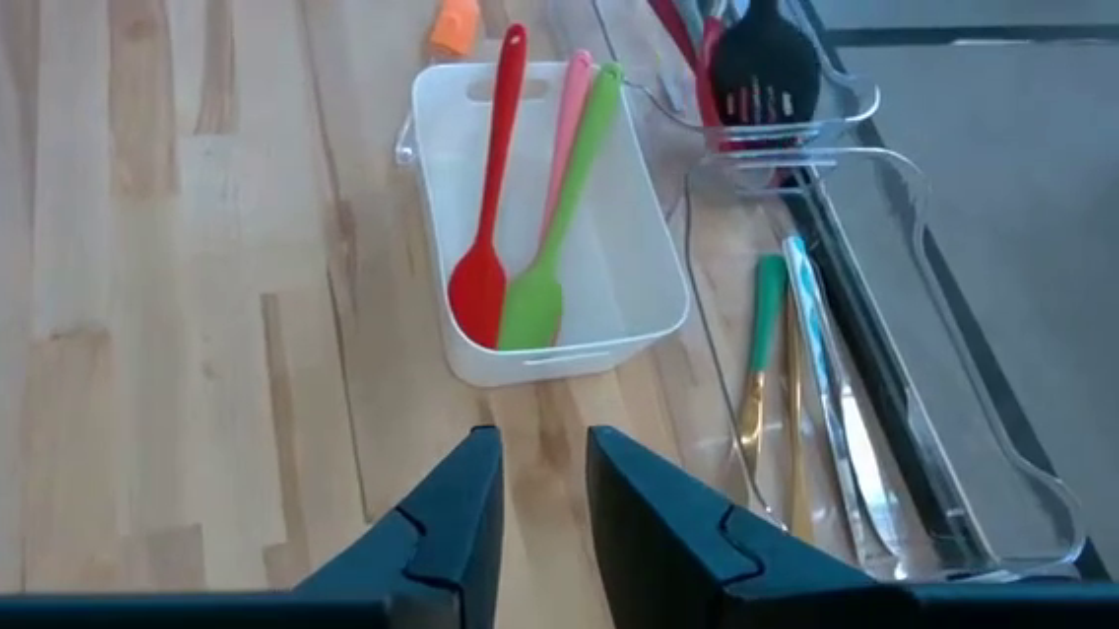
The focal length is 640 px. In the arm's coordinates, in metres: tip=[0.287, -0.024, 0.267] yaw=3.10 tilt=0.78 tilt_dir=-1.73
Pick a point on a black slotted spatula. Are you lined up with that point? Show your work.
Black slotted spatula: at (765, 75)
Where the gripper would land if it went straight down: (459, 578)
Offset right in the picture ≈ 0.202 m
Offset up in the picture ≈ 0.327 m
Picture right, in the arm's axes = (cos(yaw), sin(yaw)) = (cos(3.10), sin(3.10)) = (-0.999, 0.042)
Picture up, in the arm's axes = (-sin(yaw), cos(yaw)) = (-0.042, -0.999)
Move = offset right · picture right + offset up · picture up = 0.202 · (-0.999, 0.042) + 0.327 · (-0.042, -0.999) = (-0.216, -0.318) m
Goal = tip + move = (0.287, -0.024) + (-0.216, -0.318) = (0.071, -0.342) m
Distance to move = √((-0.216)² + (-0.318)²) = 0.384 m
Lined up (within 0.02 m)? 0.384 ≥ 0.02, so no
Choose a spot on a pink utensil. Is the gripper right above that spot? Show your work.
Pink utensil: at (570, 111)
Where the gripper would land if it went straight down: (459, 578)
Offset right in the picture ≈ 0.060 m
Offset up in the picture ≈ 0.279 m
Picture right, in the arm's axes = (cos(yaw), sin(yaw)) = (cos(3.10), sin(3.10)) = (-0.999, 0.042)
Picture up, in the arm's axes = (-sin(yaw), cos(yaw)) = (-0.042, -0.999)
Move = offset right · picture right + offset up · picture up = 0.060 · (-0.999, 0.042) + 0.279 · (-0.042, -0.999) = (-0.072, -0.276) m
Goal = tip + move = (0.287, -0.024) + (-0.072, -0.276) = (0.215, -0.300) m
Distance to move = √((-0.072)² + (-0.276)²) = 0.285 m
Lined up (within 0.02 m)? 0.285 ≥ 0.02, so no
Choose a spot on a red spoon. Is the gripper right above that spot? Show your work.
Red spoon: at (493, 198)
Where the gripper would land if it went straight down: (459, 578)
Offset right in the picture ≈ 0.014 m
Offset up in the picture ≈ 0.224 m
Picture right, in the arm's axes = (cos(yaw), sin(yaw)) = (cos(3.10), sin(3.10)) = (-0.999, 0.042)
Picture up, in the arm's axes = (-sin(yaw), cos(yaw)) = (-0.042, -0.999)
Move = offset right · picture right + offset up · picture up = 0.014 · (-0.999, 0.042) + 0.224 · (-0.042, -0.999) = (-0.023, -0.223) m
Goal = tip + move = (0.287, -0.024) + (-0.023, -0.223) = (0.264, -0.247) m
Distance to move = √((-0.023)² + (-0.223)²) = 0.224 m
Lined up (within 0.02 m)? 0.224 ≥ 0.02, so no
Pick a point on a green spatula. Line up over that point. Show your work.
Green spatula: at (560, 219)
Where the gripper would land if it went straight down: (459, 578)
Offset right in the picture ≈ 0.057 m
Offset up in the picture ≈ 0.214 m
Picture right, in the arm's axes = (cos(yaw), sin(yaw)) = (cos(3.10), sin(3.10)) = (-0.999, 0.042)
Picture up, in the arm's axes = (-sin(yaw), cos(yaw)) = (-0.042, -0.999)
Move = offset right · picture right + offset up · picture up = 0.057 · (-0.999, 0.042) + 0.214 · (-0.042, -0.999) = (-0.066, -0.211) m
Goal = tip + move = (0.287, -0.024) + (-0.066, -0.211) = (0.221, -0.235) m
Distance to move = √((-0.066)² + (-0.211)²) = 0.221 m
Lined up to begin with (within 0.02 m)? 0.221 ≥ 0.02, so no
